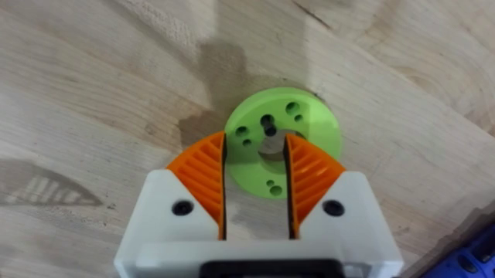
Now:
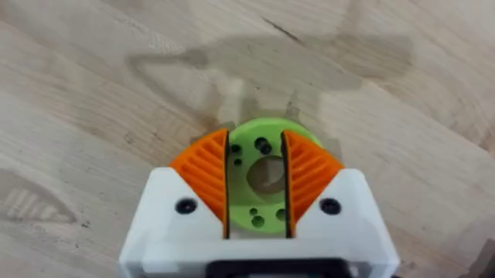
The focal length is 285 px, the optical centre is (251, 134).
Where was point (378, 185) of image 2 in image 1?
[389, 168]
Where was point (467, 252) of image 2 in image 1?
[454, 219]
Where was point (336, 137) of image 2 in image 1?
[356, 126]
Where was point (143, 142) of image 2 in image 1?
[165, 133]
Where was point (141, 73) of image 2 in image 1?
[159, 63]
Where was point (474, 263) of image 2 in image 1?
[458, 226]
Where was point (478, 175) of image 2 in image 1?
[480, 157]
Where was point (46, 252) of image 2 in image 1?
[76, 230]
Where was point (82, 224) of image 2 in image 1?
[108, 206]
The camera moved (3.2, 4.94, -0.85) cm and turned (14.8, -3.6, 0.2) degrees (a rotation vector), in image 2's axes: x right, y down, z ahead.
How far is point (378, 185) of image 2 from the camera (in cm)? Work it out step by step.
Match in image 1: (389, 168)
Lens distortion: small
Corrected for the turn = (389, 168) rotated by (-14.8, 3.6, -0.2) degrees = (423, 249)
Shift in y = 249 − 185 = 64 px
Pixels from centre = 249 − 134 = 115 px
Depth = (focal length × move down − pixels from centre × move ahead) ÷ shift = (285 × 4.94 − 115 × (-0.85)) ÷ 64 = (1407.9 − (-97.75)) ÷ 64 = 1505.65 ÷ 64 = 23.5 cm
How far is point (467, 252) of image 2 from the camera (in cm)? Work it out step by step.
Match in image 1: (454, 219)
Lens distortion: small
Corrected for the turn = (454, 219) rotated by (-14.8, 3.6, -0.2) degrees = (511, 315)
Shift in y = 315 − 252 = 63 px
Pixels from centre = 315 − 134 = 181 px
Depth = (focal length × move down − pixels from centre × move ahead) ÷ shift = (285 × 4.94 − 181 × (-0.85)) ÷ 63 = (1407.9 − (-153.85)) ÷ 63 = 1561.75 ÷ 63 = 24.8 cm
